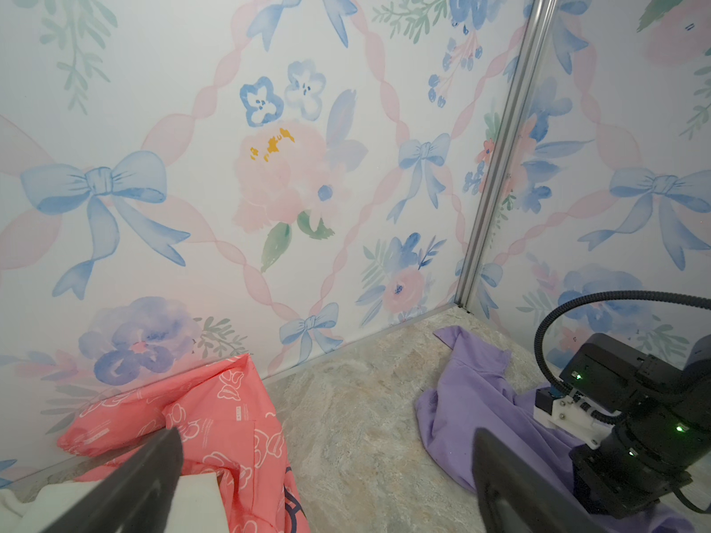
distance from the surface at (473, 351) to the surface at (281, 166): 55.1 cm.
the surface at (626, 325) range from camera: 65.4 cm.
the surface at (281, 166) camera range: 46.4 cm.
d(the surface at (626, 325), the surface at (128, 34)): 92.6 cm.
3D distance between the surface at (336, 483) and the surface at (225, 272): 34.2 cm.
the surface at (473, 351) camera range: 69.6 cm.
